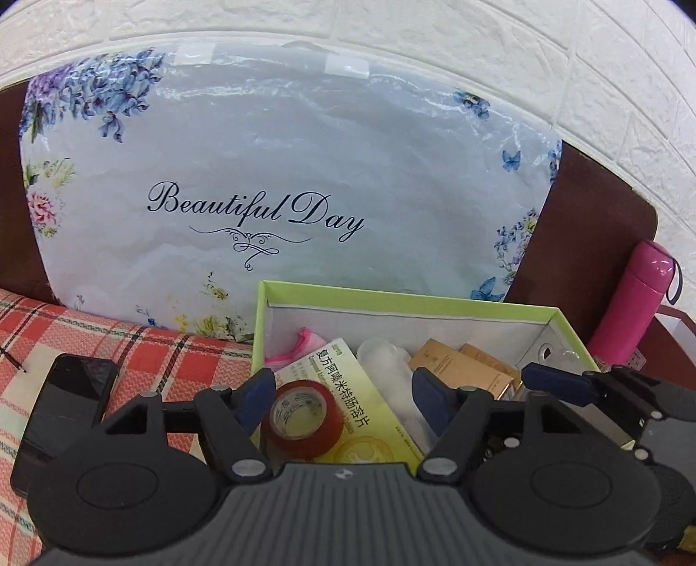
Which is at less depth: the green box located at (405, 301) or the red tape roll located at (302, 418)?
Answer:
red tape roll
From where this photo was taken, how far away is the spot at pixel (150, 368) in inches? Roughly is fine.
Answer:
9
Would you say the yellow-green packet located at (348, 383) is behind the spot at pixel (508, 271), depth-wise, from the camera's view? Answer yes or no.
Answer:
no
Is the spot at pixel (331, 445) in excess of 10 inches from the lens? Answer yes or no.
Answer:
no
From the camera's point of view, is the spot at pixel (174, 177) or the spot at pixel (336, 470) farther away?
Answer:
spot at pixel (174, 177)
